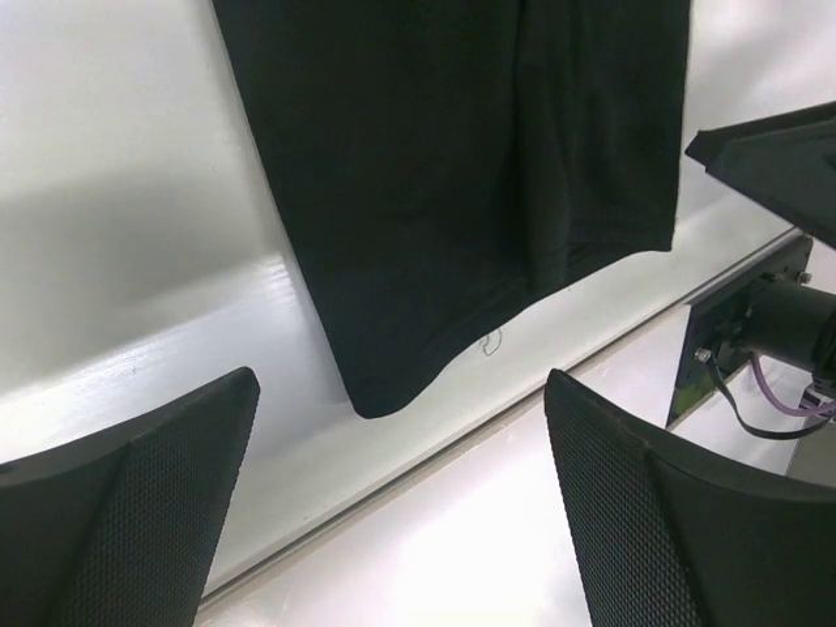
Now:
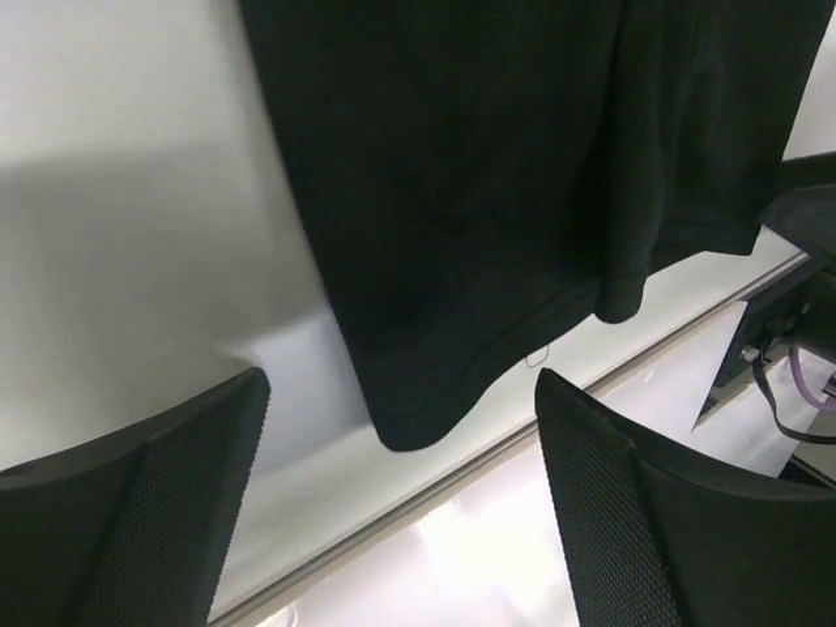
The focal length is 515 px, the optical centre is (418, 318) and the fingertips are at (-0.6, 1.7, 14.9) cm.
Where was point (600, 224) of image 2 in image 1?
[522, 220]
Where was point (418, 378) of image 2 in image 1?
[384, 351]
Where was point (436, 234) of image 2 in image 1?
[388, 229]
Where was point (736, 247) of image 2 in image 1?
[656, 244]
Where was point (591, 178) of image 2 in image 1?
[512, 185]
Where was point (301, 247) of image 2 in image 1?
[283, 244]
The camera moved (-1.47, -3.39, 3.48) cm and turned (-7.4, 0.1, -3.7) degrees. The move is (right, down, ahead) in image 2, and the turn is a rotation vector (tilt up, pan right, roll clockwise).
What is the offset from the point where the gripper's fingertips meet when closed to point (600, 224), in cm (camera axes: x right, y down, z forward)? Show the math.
Match in image 1: (522, 220)
Lens distortion: small
With the camera's turn undone = (522, 220) rotated by (7.4, -0.1, 3.7) degrees = (533, 156)
Parallax in y = 156 - 224 = -68 px
Pixels from centre = 156 - 318 = -162 px
Depth = (focal length × move down - pixels from centre × move ahead) / parallax = (515 × (-3.39) - (-162) × 3.48) / (-68) = (-1745.85 - (-563.76)) / (-68) = -1182.09 / (-68) = 17.4 cm
Right of the camera = (x - centre x) × depth / focal length = (600 - 418) × 17.4 / 515 = 6.1 cm
Down from the camera = (y - centre y) × depth / focal length = (224 - 318) × 17.4 / 515 = -3.2 cm
From the fingertips = (right, down, depth) - fingertips = (6.1, -3.2, 17.4) - (-0.6, 1.7, 14.9) = (6.7, -4.9, 2.5) cm
Between the fingers? no
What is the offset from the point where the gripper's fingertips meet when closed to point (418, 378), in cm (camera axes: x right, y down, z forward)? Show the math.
Match in image 1: (384, 351)
Lens distortion: small
With the camera's turn undone = (384, 351) rotated by (7.4, -0.1, 3.7) degrees = (383, 282)
Parallax in y = 282 - 378 = -96 px
Pixels from centre = 282 - 318 = -36 px
Depth = (focal length × move down - pixels from centre × move ahead) / parallax = (515 × (-3.39) - (-36) × 3.48) / (-96) = (-1745.85 - (-125.28)) / (-96) = -1620.57 / (-96) = 16.9 cm
Right of the camera = (x - centre x) × depth / focal length = (418 - 418) × 16.9 / 515 = 0.0 cm
Down from the camera = (y - centre y) × depth / focal length = (378 - 318) × 16.9 / 515 = 2.0 cm
From the fingertips = (right, down, depth) - fingertips = (0.0, 2.0, 16.9) - (-0.6, 1.7, 14.9) = (0.6, 0.3, 2.0) cm
Between the fingers? maybe
